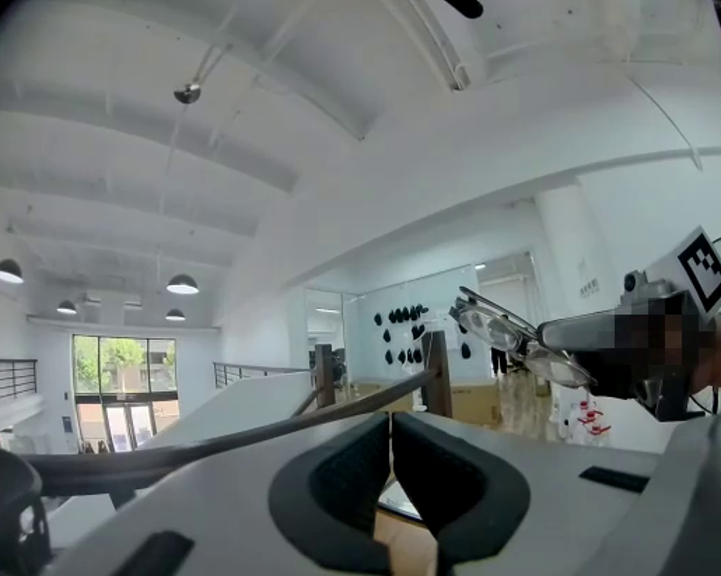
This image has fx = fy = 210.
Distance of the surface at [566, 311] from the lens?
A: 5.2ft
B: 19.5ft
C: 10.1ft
A
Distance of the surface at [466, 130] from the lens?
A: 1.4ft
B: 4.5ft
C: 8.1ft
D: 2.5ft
B
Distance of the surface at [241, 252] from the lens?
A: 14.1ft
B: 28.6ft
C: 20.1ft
A
